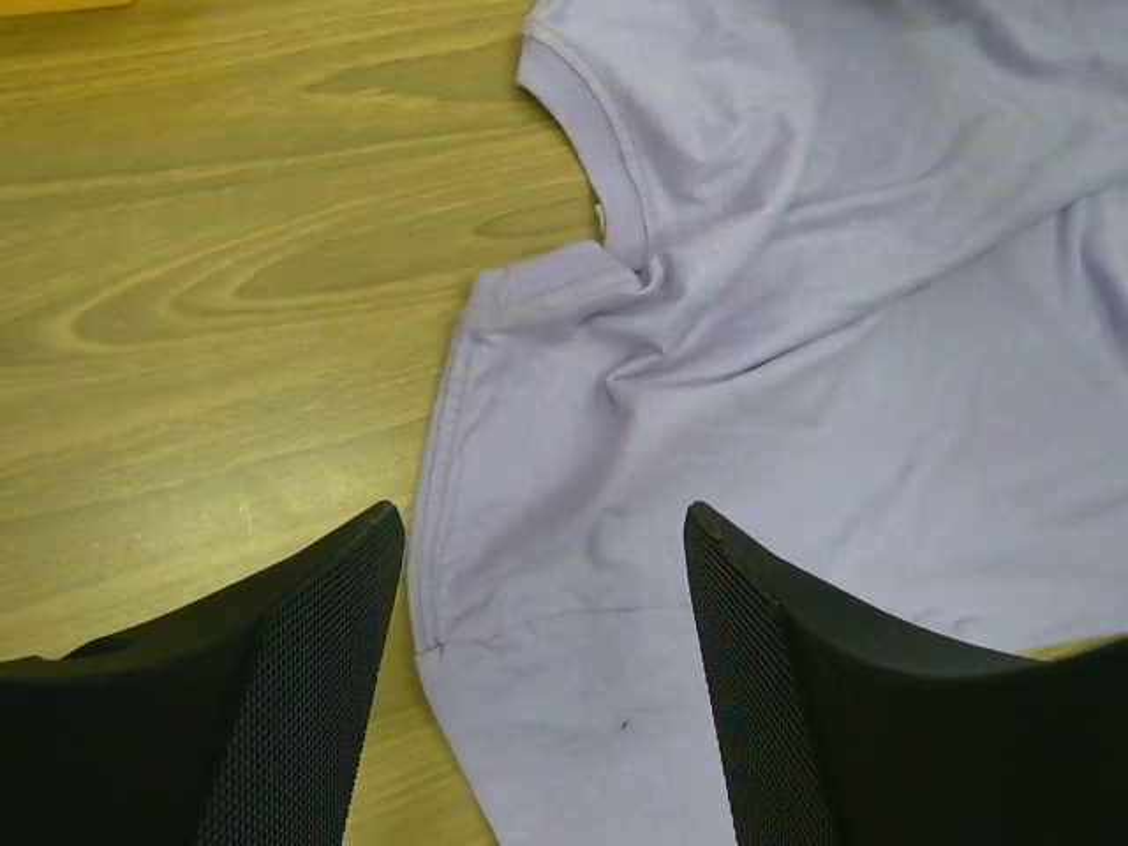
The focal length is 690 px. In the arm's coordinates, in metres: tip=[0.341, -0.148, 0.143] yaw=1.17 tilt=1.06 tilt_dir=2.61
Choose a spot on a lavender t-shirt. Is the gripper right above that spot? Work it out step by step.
Lavender t-shirt: pixel (839, 330)
Spot straight below the gripper: (480, 533)
Error right in the picture ≈ 0.162 m
Error up in the picture ≈ 0.092 m
Picture right, in the arm's axes = (cos(yaw), sin(yaw)) = (cos(1.17), sin(1.17)) = (0.390, 0.921)
Picture up, in the arm's axes = (-sin(yaw), cos(yaw)) = (-0.921, 0.390)
Move = error right * picture right + error up * picture up = 0.162 * (0.390, 0.921) + 0.092 * (-0.921, 0.390) = (-0.022, 0.185) m
Goal = tip + move = (0.341, -0.148) + (-0.022, 0.185) = (0.319, 0.037) m
Length of the move = sqrt((-0.022)^2 + 0.185^2) = 0.186 m
Lined up (within 0.02 m)? 0.186 >= 0.02, so no
